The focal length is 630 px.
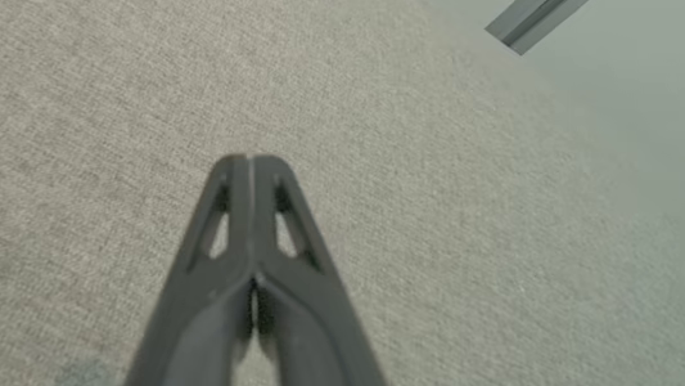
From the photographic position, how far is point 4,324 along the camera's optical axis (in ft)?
0.469

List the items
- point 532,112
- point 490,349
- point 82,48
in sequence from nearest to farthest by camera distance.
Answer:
point 82,48 → point 490,349 → point 532,112

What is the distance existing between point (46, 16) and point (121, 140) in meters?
0.051

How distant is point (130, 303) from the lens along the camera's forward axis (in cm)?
16.4

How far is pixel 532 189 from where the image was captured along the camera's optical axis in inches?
12.56

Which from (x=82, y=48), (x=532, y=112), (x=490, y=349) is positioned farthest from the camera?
(x=532, y=112)

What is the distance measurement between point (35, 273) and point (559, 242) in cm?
23.0

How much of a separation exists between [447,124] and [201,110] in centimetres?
13.7

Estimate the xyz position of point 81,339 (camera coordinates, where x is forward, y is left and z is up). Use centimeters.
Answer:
(15.3, 6.2, -3.5)

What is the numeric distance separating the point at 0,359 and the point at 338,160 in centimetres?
13.4

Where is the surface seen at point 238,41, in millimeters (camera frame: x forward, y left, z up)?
(244, 41, 59)

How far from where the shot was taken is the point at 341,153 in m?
0.244

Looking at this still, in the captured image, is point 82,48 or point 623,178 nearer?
point 82,48

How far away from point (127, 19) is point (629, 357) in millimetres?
243

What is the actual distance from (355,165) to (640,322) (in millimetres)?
160

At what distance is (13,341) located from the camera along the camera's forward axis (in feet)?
0.469

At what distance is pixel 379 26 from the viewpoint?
0.327 metres

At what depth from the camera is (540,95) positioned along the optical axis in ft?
1.331

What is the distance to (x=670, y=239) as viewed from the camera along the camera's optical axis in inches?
15.61

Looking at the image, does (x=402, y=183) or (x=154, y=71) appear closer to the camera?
(x=154, y=71)

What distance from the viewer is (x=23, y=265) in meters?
0.151

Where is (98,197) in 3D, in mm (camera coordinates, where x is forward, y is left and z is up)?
(171, 67, -2)

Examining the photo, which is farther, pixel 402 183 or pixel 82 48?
pixel 402 183
